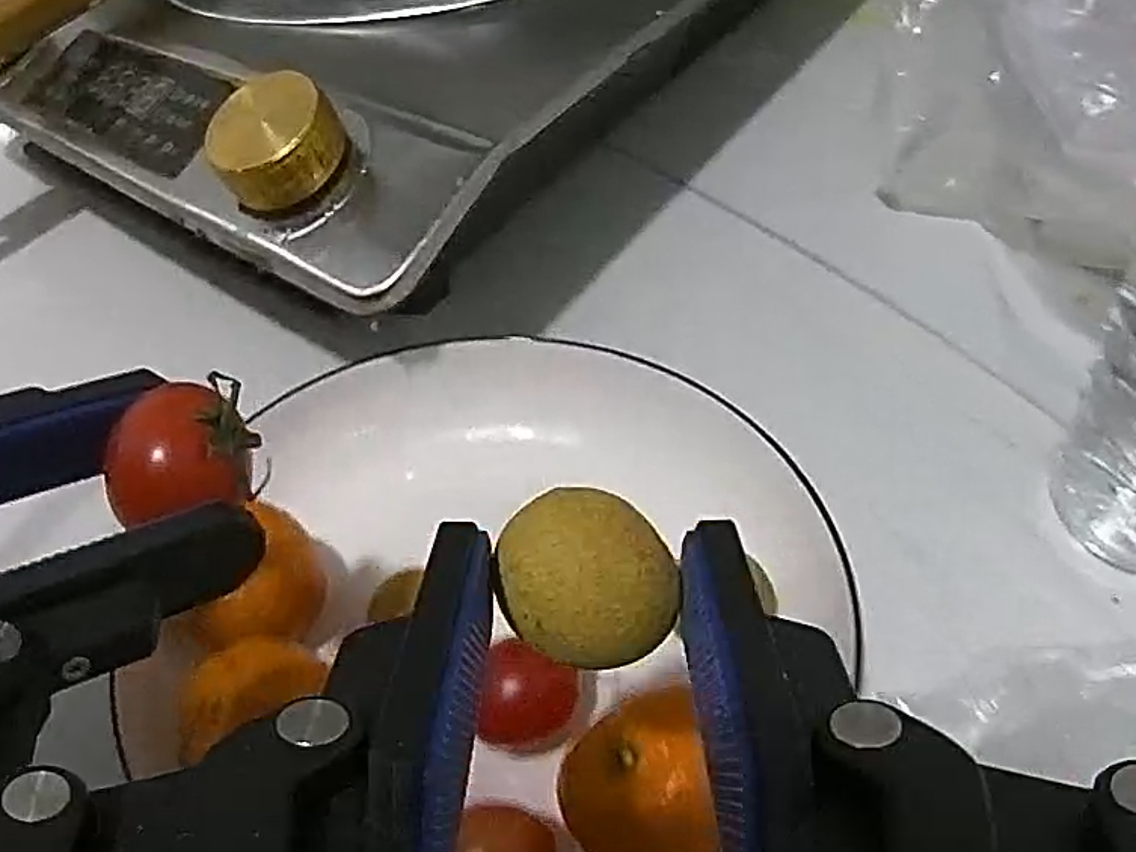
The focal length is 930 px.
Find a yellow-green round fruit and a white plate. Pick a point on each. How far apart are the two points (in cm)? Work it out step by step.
Yellow-green round fruit: at (583, 566), depth: about 11.6 cm
White plate: at (382, 450), depth: about 25.8 cm
Gap in the image plane: about 5.8 cm
Depth gap = 25.8 - 11.6 = 14.2 cm
Total distance = sqrt(gap in the image plane^2 + depth gap^2) = sqrt(5.8^2 + 14.2^2) = 15.3 cm
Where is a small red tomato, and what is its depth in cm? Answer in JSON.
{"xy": [181, 450], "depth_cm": 13.8}
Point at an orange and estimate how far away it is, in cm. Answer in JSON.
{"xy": [634, 790], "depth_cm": 15.8}
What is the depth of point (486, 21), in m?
0.31
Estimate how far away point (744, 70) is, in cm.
43.9
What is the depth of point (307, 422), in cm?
25.3
